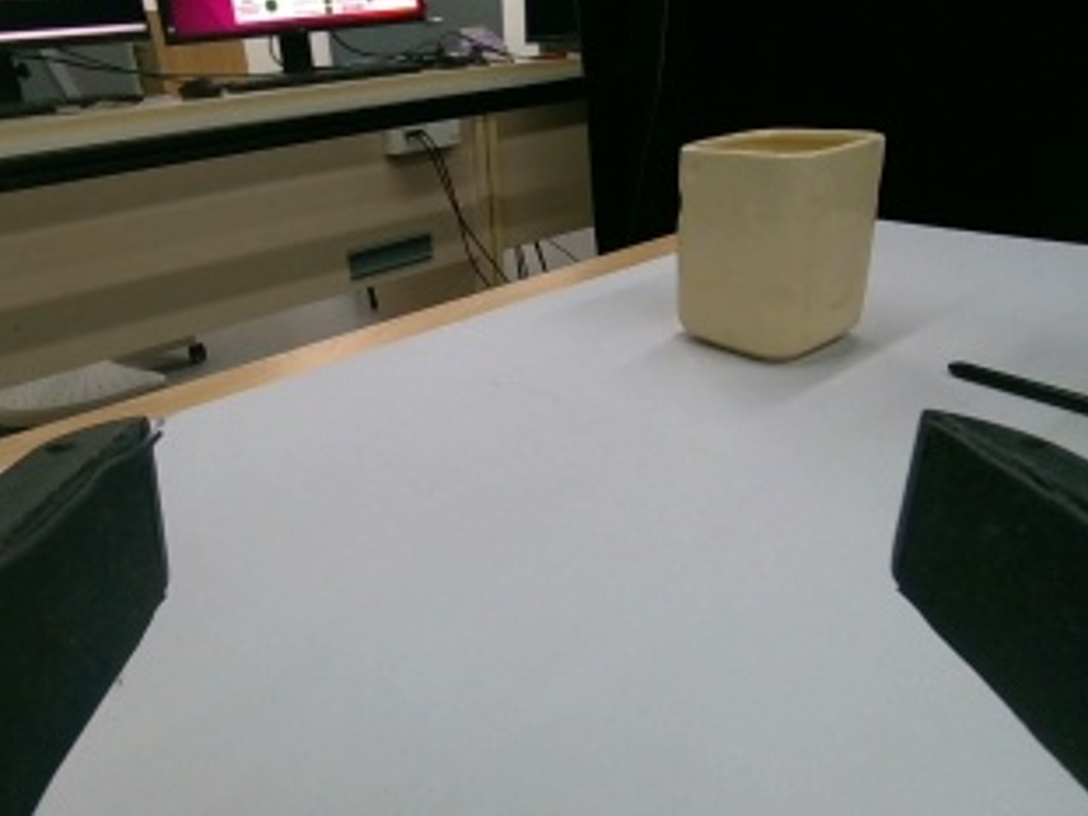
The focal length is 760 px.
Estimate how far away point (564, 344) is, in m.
0.462
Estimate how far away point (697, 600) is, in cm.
24.5
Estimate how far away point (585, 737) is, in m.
0.201
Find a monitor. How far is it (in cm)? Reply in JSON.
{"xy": [218, 15], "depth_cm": 163.2}
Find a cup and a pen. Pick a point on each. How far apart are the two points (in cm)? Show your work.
Cup: at (778, 187), depth ~ 36.5 cm
Pen: at (1079, 404), depth ~ 33.3 cm
Difference in the image plane ~ 15.9 cm
Depth difference = 36.5 - 33.3 = 3.2 cm
Distance = sqrt(difference in the image plane**2 + depth difference**2) = sqrt(15.9**2 + 3.2**2) = 16.2 cm
